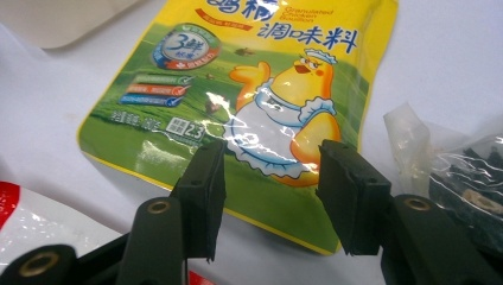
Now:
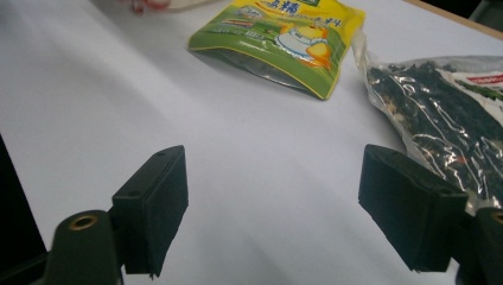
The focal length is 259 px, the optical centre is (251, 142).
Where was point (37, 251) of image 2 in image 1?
out of view
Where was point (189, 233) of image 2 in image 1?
out of view
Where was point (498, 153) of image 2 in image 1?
out of view
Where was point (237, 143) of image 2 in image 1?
out of view
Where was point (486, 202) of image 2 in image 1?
out of view
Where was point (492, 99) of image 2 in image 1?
out of view
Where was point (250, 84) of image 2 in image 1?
hidden
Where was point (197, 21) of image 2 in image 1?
[103, 67]
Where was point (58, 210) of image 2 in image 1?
out of view
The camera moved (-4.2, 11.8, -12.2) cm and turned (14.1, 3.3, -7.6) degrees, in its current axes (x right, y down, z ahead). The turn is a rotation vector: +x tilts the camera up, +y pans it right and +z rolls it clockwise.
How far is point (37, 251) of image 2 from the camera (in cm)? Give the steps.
In image 1: out of view, so can't triangulate
Depth ≈ 13.4 cm
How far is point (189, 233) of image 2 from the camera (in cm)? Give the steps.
In image 1: out of view, so can't triangulate
Depth ≈ 14.5 cm
